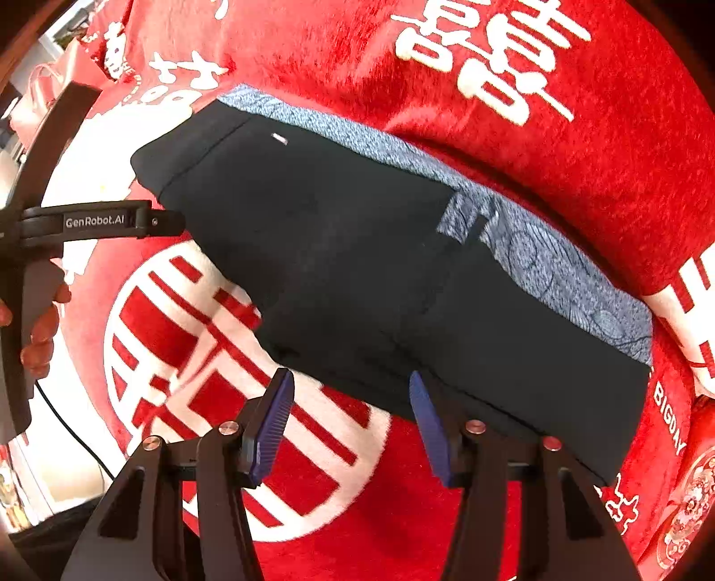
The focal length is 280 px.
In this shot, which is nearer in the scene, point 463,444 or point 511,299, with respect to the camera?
point 463,444

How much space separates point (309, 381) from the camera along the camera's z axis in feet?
0.64

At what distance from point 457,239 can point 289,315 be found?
0.491ft

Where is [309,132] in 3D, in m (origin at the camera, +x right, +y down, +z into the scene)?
(-0.048, -0.198, 0.257)

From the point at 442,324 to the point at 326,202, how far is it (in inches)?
5.74

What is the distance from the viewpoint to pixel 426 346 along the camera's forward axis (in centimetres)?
19.0

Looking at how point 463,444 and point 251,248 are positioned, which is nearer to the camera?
point 463,444

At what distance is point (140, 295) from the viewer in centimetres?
21.5

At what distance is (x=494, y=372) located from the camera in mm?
180

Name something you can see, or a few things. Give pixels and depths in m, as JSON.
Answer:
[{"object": "pants", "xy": [358, 268], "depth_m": 0.213}, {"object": "red blanket", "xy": [559, 179], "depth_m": 0.175}]

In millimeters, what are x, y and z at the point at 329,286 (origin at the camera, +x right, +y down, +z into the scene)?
(-17, -18, 209)

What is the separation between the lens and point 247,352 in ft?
0.69

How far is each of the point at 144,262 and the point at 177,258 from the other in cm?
4.6

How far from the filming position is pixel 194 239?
0.23 m

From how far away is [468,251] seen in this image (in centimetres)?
20.8

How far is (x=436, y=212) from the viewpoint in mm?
220

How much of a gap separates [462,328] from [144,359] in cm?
28.2

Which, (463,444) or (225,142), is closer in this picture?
(463,444)
